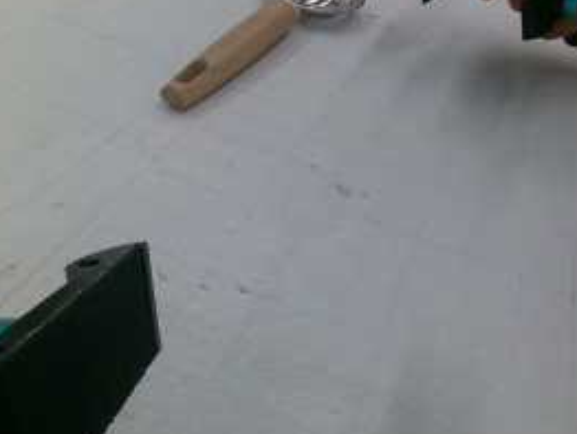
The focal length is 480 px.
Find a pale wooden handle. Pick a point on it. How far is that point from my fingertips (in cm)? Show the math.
Where the fingertips would meet: pixel (380, 264), depth ≈ 11.2 cm
Pale wooden handle: pixel (260, 31), depth ≈ 28.4 cm
Ahead = object depth - fingertip depth = 28.4 - 11.2 = 17.2 cm
Right of the fingertips ≈ -5.5 cm
Down from the fingertips ≈ -12.9 cm
Total distance = sqrt(ahead^2 + right^2 + down^2) = sqrt(17.2^2 + (-5.5)^2 + (-12.9)^2) = 22.2 cm
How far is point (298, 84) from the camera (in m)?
0.285
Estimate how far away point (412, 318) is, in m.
0.186
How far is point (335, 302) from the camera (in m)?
0.185
